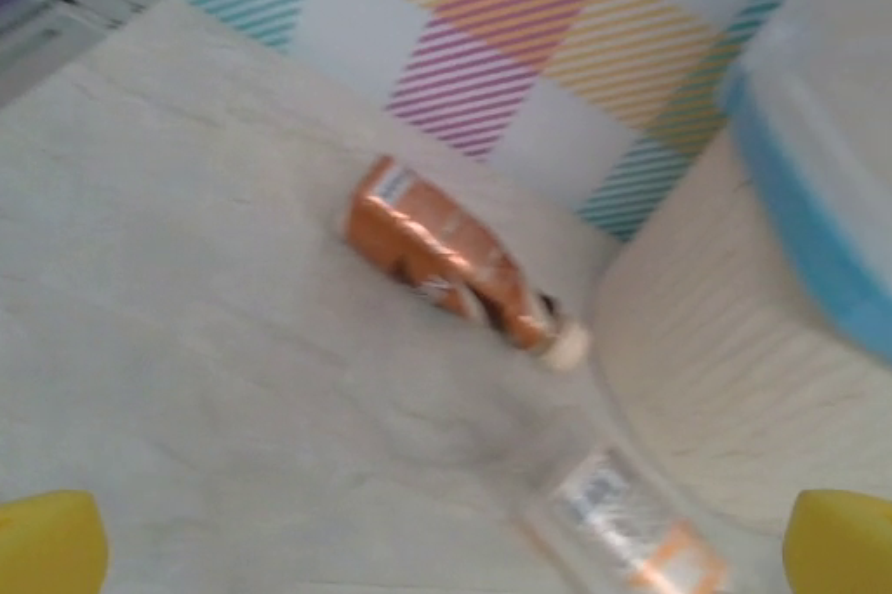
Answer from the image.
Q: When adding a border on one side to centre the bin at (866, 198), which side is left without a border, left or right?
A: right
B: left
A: B
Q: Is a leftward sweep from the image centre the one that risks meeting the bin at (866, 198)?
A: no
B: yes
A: A
